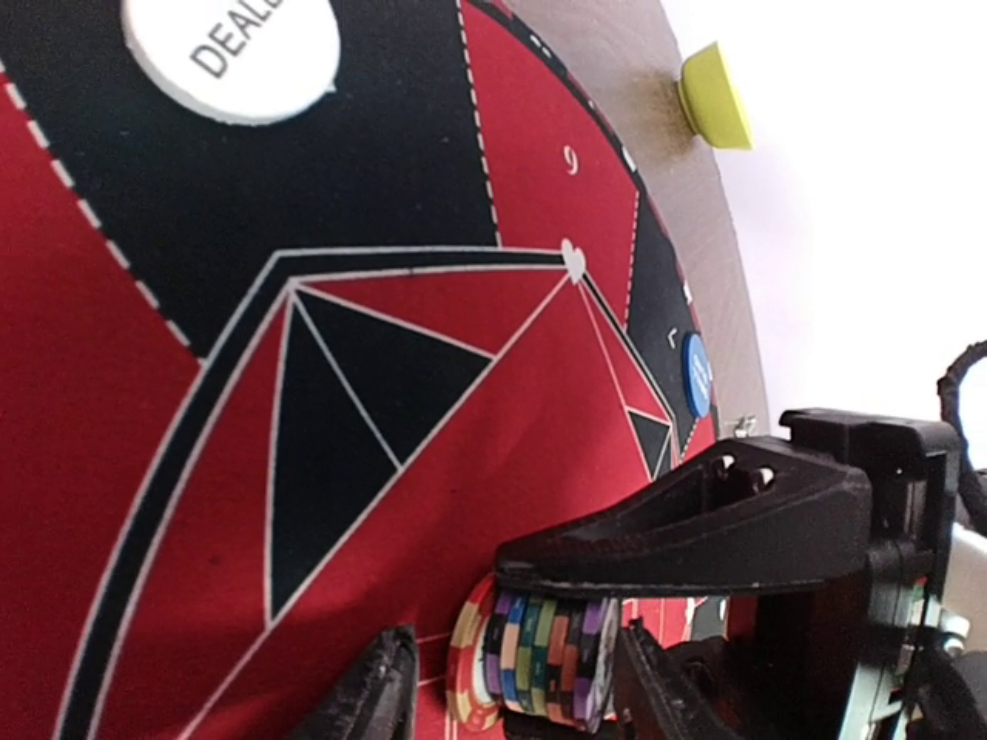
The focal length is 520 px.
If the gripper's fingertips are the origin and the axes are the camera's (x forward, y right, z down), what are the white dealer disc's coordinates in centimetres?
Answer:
(-1.9, -4.8, -11.1)
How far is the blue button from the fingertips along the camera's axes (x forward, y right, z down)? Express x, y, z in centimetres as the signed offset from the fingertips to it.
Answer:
(19.4, 10.9, -6.1)
